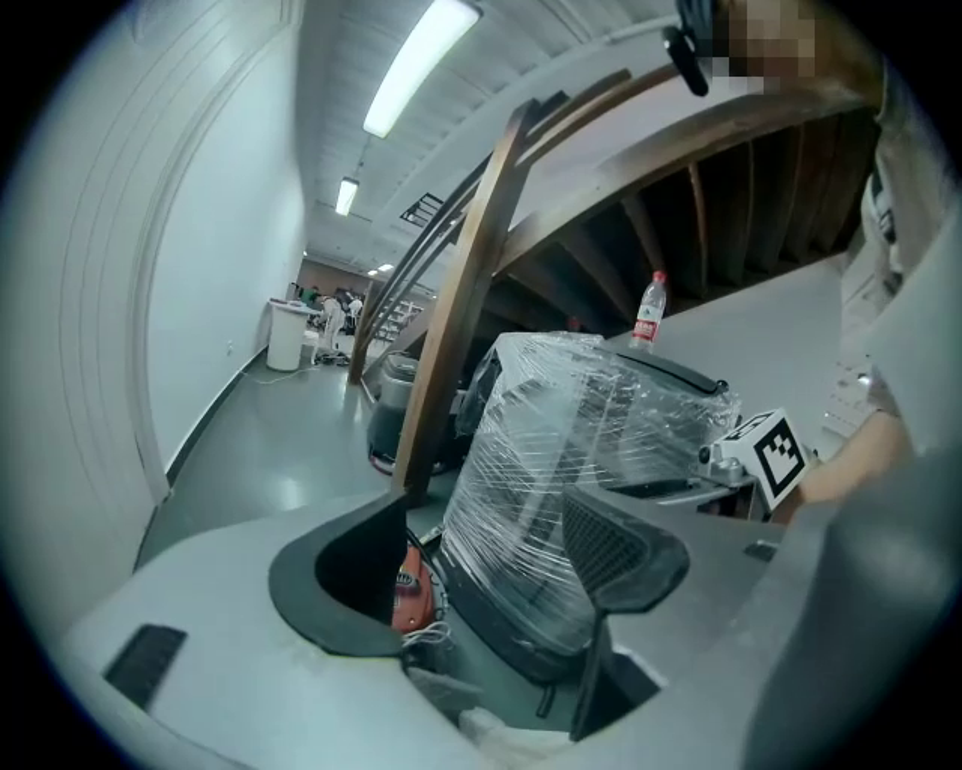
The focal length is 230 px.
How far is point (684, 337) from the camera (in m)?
1.216
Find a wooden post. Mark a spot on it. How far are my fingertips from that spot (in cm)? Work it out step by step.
Where the fingertips would meet: pixel (499, 486), depth: about 11.0 cm
Wooden post: pixel (462, 295), depth: about 88.8 cm
Ahead = object depth - fingertip depth = 88.8 - 11.0 = 77.8 cm
Right of the fingertips: about -9.5 cm
Down from the fingertips: about -40.9 cm
Distance = sqrt(ahead^2 + right^2 + down^2) = sqrt(77.8^2 + (-9.5)^2 + (-40.9)^2) = 88.4 cm
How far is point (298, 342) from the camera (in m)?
2.157
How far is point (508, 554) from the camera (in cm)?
52.5
